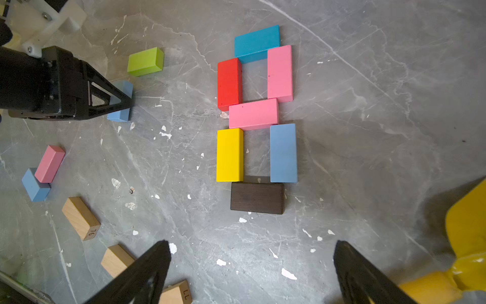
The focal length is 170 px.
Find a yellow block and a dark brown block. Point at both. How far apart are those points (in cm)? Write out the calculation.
Yellow block: pixel (229, 155), depth ≈ 20.4 cm
Dark brown block: pixel (257, 197), depth ≈ 18.7 cm
Gap in the image plane ≈ 5.3 cm
Depth gap = 20.4 - 18.7 = 1.7 cm
Straight-line distance = √(gap in the image plane² + depth gap²) = √(5.3² + 1.7²) = 5.6 cm
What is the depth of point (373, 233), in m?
0.164
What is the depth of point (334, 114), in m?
0.190
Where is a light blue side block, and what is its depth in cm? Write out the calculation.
Position in the image: (283, 153)
Edges: (283, 124), (284, 182)
Apparent size = √((284 - 283)² + (182 - 124)²) = 58 px
Real size ≈ 5.9 cm
Depth = focal length · real size / apparent size = 170 · 5.9 / 58 = 17.3 cm
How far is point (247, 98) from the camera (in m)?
0.225
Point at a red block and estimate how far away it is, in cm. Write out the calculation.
Position in the image: (229, 83)
Edges: (230, 59), (230, 105)
Apparent size = 105 - 59 = 46 px
Real size ≈ 5.8 cm
Depth = focal length · real size / apparent size = 170 · 5.8 / 46 = 21.4 cm
